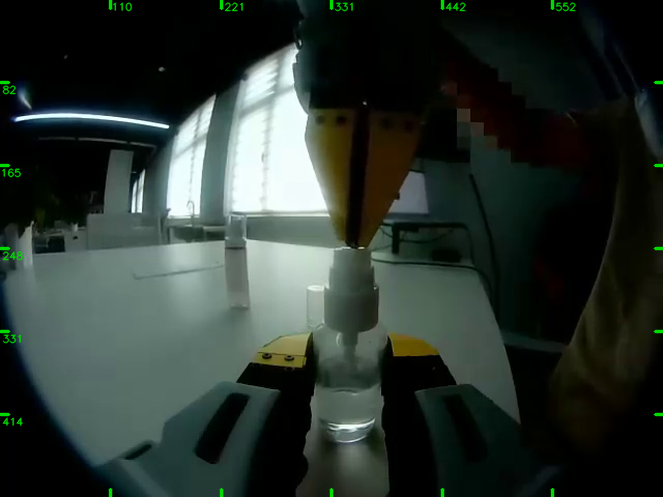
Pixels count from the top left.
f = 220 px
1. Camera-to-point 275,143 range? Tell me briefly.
1772 millimeters.
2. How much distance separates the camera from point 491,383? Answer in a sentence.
The camera is 105 millimeters from point 491,383.
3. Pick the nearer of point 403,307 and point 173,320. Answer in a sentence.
It's point 173,320.
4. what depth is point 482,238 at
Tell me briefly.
938 millimeters.
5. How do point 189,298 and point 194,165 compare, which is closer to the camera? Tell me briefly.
Point 189,298, by the look of it.
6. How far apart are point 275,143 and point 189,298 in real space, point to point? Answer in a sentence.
It's about 1804 millimeters.
